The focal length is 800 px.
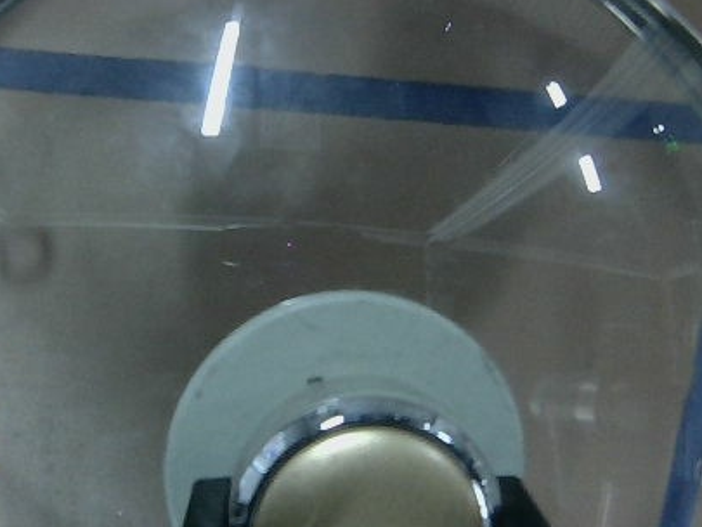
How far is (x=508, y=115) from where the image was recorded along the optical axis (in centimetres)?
20.9

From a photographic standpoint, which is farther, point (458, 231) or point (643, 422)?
point (643, 422)

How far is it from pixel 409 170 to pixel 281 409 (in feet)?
0.27

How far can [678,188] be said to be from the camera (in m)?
0.22

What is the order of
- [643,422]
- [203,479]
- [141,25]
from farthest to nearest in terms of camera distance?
1. [643,422]
2. [141,25]
3. [203,479]

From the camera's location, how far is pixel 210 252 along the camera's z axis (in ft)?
0.68

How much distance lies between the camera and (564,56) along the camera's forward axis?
206mm

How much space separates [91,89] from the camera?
0.20 meters

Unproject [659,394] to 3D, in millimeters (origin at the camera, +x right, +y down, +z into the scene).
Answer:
(87, 37, 235)

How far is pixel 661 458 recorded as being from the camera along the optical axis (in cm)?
24.1

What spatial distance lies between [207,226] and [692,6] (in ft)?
0.45

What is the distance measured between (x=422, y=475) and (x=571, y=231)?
0.346 feet

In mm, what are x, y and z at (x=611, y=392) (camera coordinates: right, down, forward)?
(73, 36, 234)

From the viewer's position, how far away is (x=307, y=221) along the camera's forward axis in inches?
8.23

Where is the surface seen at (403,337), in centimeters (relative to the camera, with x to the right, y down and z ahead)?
(1.0, 1.5, 16.0)

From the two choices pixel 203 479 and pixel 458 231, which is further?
pixel 458 231

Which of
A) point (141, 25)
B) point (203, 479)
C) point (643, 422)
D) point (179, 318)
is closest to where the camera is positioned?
point (203, 479)

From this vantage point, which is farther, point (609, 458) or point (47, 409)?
point (609, 458)

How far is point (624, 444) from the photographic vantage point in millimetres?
239

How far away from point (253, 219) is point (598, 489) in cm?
12.9

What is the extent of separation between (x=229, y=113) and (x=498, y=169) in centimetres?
7.1

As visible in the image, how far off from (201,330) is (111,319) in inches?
0.95

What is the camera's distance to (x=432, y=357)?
0.528 ft
